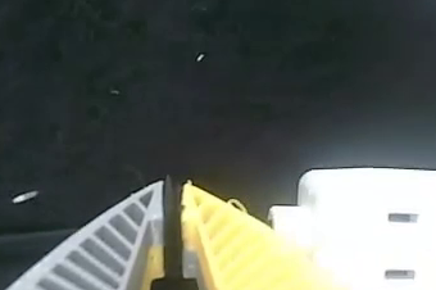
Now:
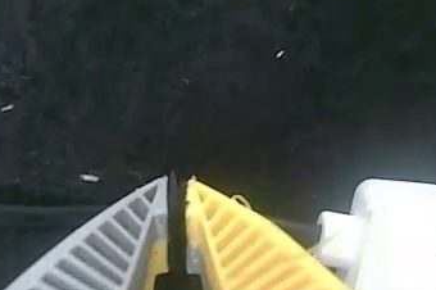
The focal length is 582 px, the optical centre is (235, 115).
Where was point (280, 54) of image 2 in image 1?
[200, 58]
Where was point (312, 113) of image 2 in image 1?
[240, 110]
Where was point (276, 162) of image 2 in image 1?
[213, 162]
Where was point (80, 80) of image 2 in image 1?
[8, 98]
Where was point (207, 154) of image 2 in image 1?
[144, 161]
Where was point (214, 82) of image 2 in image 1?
[143, 89]
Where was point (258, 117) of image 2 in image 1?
[190, 119]
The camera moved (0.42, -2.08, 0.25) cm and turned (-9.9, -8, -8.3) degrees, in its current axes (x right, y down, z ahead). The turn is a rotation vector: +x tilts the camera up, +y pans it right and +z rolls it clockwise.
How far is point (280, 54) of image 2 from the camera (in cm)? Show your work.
Match in image 1: (200, 58)
Lens distortion: small
With the camera's turn undone = (200, 58) rotated by (9.9, 8, 8.3) degrees = (298, -45)
Shift in y = -45 - 54 = -99 px
Pixels from centre = -45 - 115 = -160 px
Depth = (focal length * move down - pixels from centre * move ahead) / shift = (582 * (-2.08) - (-160) * 0.25) / (-99) = (-1210.56 - (-40)) / (-99) = -1170.56 / (-99) = 11.8 cm
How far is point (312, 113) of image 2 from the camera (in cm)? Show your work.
Match in image 1: (240, 110)
Lens distortion: small
With the camera's turn undone = (240, 110) rotated by (9.9, 8, 8.3) degrees = (331, 15)
Shift in y = 15 - 113 = -98 px
Pixels from centre = 15 - 115 = -100 px
Depth = (focal length * move down - pixels from centre * move ahead) / shift = (582 * (-2.08) - (-100) * 0.25) / (-98) = (-1210.56 - (-25)) / (-98) = -1185.56 / (-98) = 12.1 cm
